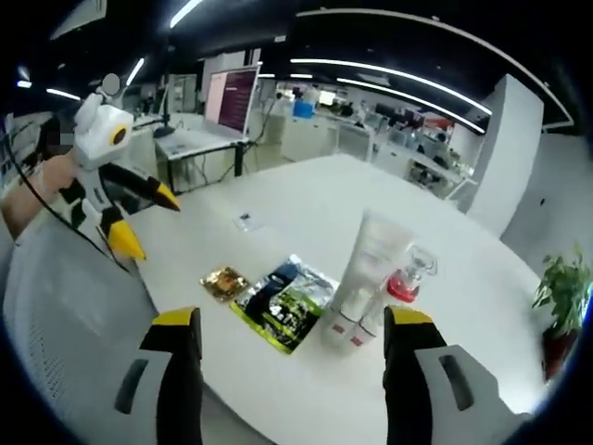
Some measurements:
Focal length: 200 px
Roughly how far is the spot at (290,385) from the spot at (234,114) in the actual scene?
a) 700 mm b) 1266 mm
a
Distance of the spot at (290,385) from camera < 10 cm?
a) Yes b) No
b
